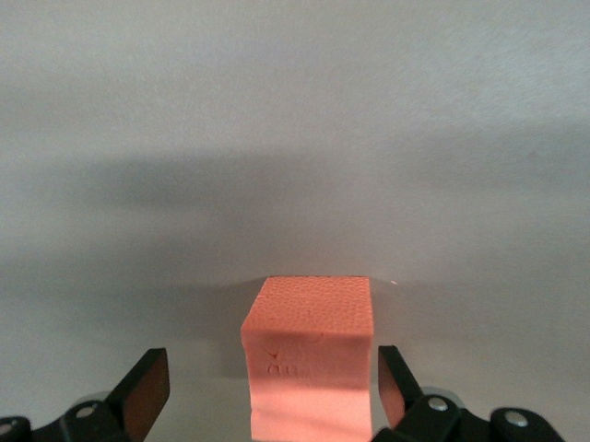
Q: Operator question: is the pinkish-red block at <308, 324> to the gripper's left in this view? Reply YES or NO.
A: NO
